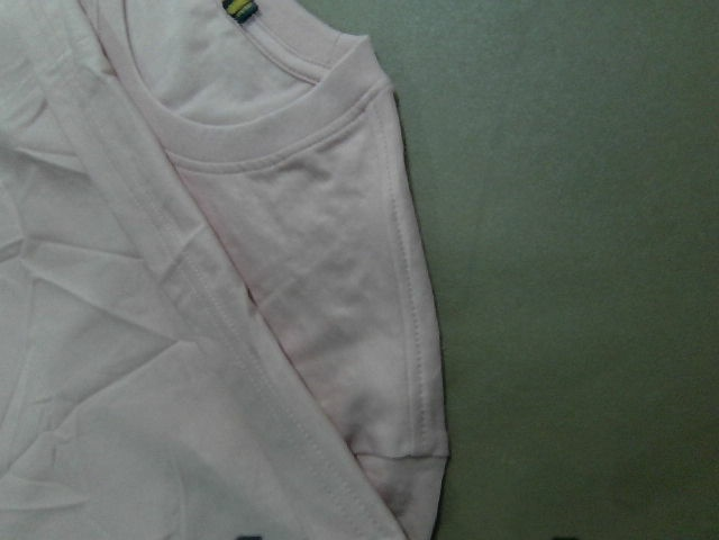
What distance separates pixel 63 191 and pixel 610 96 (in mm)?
230

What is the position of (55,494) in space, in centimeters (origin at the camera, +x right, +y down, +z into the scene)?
(-13.1, 9.7, 22.1)

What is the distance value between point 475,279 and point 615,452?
0.066 metres

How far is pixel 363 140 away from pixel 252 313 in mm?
77

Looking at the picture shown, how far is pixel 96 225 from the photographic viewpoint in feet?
0.757

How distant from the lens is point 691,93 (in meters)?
0.158

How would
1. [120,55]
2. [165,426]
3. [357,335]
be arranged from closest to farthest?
[357,335] < [165,426] < [120,55]

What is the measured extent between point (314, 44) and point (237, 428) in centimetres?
15.1

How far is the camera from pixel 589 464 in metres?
0.156

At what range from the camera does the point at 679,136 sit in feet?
0.517

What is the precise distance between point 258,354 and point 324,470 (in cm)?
4.6

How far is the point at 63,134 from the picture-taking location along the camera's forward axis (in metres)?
0.243

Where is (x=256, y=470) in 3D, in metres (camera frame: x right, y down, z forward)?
(-0.038, 0.074, 0.190)

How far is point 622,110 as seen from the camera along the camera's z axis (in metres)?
0.164

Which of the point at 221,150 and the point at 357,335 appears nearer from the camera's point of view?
the point at 357,335

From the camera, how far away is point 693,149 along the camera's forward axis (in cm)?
15.6

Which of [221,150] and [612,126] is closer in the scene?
[612,126]

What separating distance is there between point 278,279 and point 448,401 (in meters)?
0.077

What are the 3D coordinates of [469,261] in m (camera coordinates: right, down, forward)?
(0.036, -0.002, 0.175)

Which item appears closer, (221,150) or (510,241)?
(510,241)

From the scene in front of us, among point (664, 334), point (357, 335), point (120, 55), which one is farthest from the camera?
point (120, 55)

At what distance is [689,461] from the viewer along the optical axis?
147 millimetres

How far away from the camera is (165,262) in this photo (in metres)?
0.211
